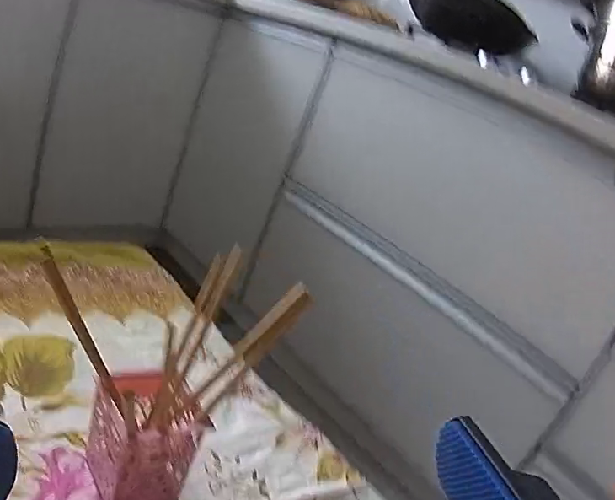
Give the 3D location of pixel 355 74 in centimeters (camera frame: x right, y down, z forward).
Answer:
(10.1, -34.6, 99.0)

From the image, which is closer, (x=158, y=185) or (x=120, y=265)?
(x=120, y=265)

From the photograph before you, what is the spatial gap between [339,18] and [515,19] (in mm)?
403

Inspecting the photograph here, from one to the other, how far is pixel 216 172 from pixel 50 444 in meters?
0.953

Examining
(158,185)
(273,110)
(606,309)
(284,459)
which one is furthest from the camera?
(158,185)

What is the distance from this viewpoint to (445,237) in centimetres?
88.2

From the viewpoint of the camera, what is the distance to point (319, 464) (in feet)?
1.716

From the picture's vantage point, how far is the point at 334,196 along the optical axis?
1041 millimetres

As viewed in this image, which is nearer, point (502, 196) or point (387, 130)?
point (502, 196)

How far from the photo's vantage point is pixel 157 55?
3.842 ft

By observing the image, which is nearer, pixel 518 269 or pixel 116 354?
pixel 116 354

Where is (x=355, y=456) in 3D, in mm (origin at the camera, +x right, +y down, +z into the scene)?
(109, 426, 1025)

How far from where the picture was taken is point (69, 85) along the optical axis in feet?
3.455

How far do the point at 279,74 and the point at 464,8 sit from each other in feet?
1.452

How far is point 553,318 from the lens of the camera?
753 mm

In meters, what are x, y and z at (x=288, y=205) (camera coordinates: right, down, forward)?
(-0.040, -0.097, 1.127)

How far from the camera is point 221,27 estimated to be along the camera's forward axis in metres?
1.250

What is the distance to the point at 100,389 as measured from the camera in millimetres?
368

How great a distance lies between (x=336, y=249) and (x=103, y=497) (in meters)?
0.734

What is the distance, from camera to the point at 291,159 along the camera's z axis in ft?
3.661

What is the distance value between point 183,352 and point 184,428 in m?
0.077

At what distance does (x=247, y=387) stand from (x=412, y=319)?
1.378ft

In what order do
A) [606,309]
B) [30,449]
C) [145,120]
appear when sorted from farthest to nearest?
[145,120], [606,309], [30,449]
